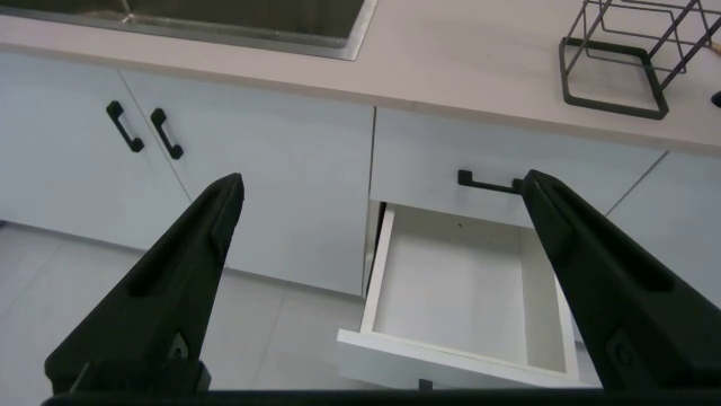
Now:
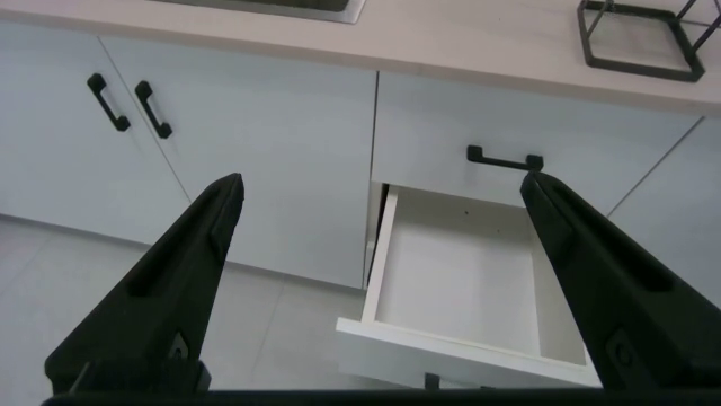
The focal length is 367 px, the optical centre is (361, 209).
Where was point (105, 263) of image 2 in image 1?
[114, 270]
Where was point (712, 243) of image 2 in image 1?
[684, 258]
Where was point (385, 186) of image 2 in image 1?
[383, 204]
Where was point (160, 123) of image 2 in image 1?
[172, 145]
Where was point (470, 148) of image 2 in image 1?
[460, 172]
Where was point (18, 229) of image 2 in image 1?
[30, 237]
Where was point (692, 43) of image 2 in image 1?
[660, 81]
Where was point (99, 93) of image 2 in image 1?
[117, 118]
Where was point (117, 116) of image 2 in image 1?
[132, 138]
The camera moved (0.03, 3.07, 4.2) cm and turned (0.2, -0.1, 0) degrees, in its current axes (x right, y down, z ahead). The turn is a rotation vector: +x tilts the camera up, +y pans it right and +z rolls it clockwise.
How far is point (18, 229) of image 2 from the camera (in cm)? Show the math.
Same point in image 1: (30, 237)
Lens distortion: small
Without the rotation = (30, 237) rotated by (-0.2, 0.1, 0) degrees = (31, 238)
Disparity in x = 31 - 18 = 13 px
Pixels from centre = 31 - 361 = -330 px
Depth = (focal length * move right - pixels from centre * move ahead) / disparity = (367 * 0.03 - (-330) * 4.2) / 13 = (11.01 - (-1386)) / 13 = 1397.01 / 13 = 107.5 cm
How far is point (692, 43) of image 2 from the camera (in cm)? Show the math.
Same point in image 1: (660, 81)
Lens distortion: small
Without the rotation = (660, 81) rotated by (-0.2, 0.1, 0) degrees = (661, 82)
Disparity in y = 82 - 43 = 39 px
Pixels from centre = 82 - 209 = -127 px
Depth = (focal length * move down - pixels from centre * move ahead) / disparity = (367 * 3.07 - (-127) * 4.2) / 39 = (1126.69 - (-533.4)) / 39 = 1660.09 / 39 = 42.6 cm
